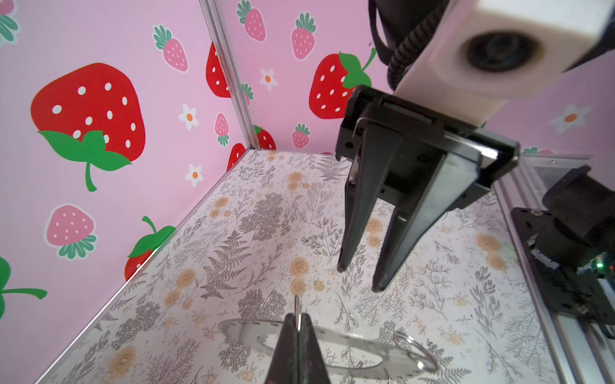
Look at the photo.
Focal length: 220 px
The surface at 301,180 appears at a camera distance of 61.7cm.
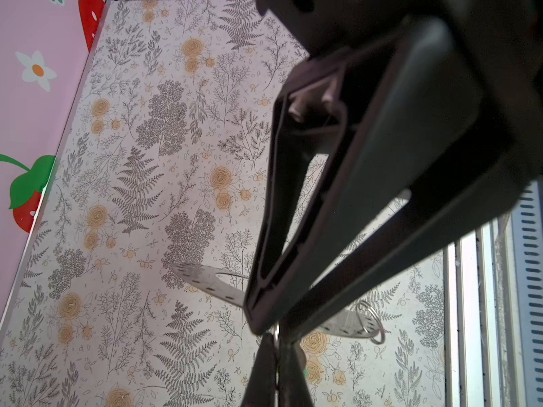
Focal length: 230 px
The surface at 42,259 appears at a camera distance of 42.2cm.
